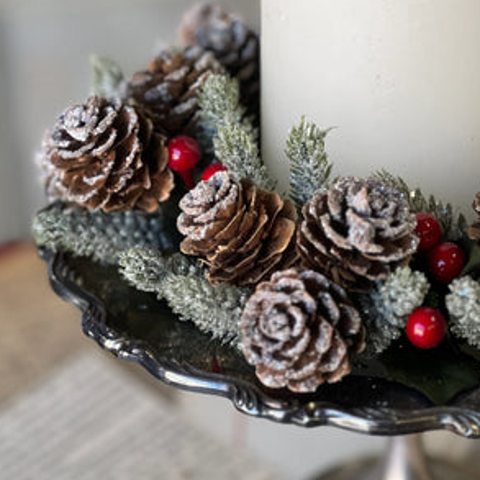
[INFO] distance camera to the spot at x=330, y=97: 48.2 centimeters
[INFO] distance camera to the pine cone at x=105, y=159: 47.9 centimeters
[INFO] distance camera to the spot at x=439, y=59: 46.5 centimeters
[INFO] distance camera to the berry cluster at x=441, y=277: 46.5 centimeters
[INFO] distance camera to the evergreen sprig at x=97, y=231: 49.6 centimeters
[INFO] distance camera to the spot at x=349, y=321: 43.8 centimeters
